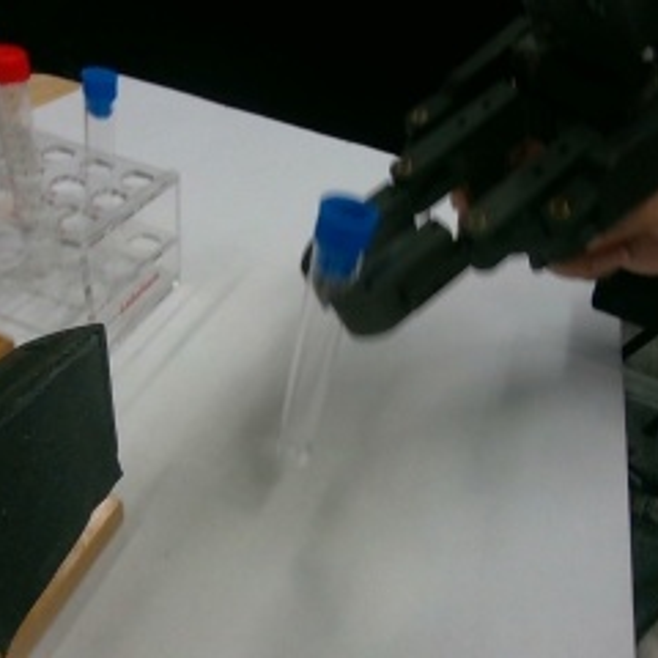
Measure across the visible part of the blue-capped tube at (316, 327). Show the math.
Physical span ≈ 1.5 cm
Endpoints: (299, 323), (344, 335)
Span in the image = √((344 − 299)² + (335 − 323)²) = 47 px
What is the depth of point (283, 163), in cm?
50.2
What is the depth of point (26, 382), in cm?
6.9
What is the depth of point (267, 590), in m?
0.23
